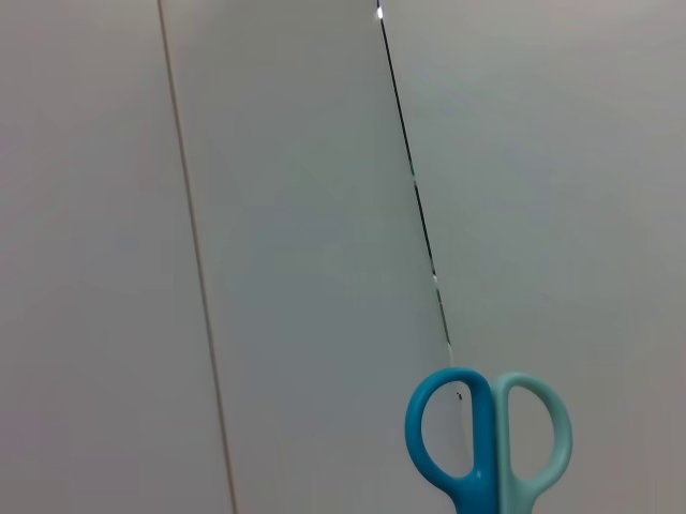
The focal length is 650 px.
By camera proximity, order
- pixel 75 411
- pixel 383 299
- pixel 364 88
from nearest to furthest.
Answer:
1. pixel 75 411
2. pixel 383 299
3. pixel 364 88

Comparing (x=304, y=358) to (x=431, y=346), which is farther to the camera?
(x=431, y=346)

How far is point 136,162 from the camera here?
0.42 metres

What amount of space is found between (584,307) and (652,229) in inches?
4.12

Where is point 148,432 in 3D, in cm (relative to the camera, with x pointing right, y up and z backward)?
(-10.7, -9.9, -37.7)

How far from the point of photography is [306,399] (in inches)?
20.23

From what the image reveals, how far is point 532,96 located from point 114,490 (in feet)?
1.96

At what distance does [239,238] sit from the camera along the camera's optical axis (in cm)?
49.3

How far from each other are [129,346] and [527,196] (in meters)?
0.51

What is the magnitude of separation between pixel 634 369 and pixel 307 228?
1.227ft

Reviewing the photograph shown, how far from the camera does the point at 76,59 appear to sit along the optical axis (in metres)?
0.40

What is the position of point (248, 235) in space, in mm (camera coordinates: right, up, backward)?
(-67, 19, -501)

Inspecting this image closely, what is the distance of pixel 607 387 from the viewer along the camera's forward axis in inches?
27.15

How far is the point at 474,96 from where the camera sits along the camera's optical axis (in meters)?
0.77

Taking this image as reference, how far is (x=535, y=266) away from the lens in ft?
2.40

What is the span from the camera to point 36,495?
1.025 ft

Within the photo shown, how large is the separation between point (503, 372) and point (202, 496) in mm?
439

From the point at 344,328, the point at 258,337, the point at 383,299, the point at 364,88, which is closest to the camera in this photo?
the point at 258,337

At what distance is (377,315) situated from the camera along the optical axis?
65.3 centimetres

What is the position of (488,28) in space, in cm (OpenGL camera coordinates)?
(17.6, 26.8, -76.1)

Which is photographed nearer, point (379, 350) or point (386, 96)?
point (379, 350)

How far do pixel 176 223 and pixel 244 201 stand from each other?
8.2 centimetres

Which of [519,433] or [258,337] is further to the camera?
[519,433]
